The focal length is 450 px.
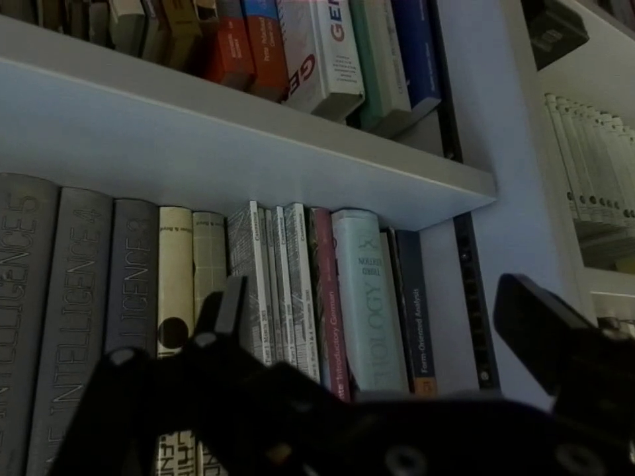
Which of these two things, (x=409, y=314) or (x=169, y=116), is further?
(x=409, y=314)

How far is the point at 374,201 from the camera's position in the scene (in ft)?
1.219

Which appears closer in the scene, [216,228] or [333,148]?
[333,148]

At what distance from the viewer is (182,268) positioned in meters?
0.352

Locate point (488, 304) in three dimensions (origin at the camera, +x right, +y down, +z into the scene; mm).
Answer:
(138, 54, 379)

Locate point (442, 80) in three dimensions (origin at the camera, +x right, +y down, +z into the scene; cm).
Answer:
(12.1, -15.3, 45.0)

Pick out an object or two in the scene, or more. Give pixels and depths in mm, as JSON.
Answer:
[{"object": "shelf board", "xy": [167, 152], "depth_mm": 279}, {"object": "red book", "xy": [329, 291], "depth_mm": 358}]

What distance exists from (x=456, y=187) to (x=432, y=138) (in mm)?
115

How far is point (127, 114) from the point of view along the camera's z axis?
0.238 metres

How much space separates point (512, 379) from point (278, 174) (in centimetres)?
23.4

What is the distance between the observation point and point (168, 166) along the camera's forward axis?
297 millimetres

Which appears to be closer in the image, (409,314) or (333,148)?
(333,148)

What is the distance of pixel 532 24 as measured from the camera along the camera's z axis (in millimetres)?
595

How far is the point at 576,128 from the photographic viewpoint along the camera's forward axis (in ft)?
2.740

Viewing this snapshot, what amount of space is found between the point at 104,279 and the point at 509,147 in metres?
0.337

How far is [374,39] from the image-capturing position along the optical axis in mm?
442

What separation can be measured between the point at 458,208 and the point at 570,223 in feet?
0.272

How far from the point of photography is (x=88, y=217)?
32.1cm
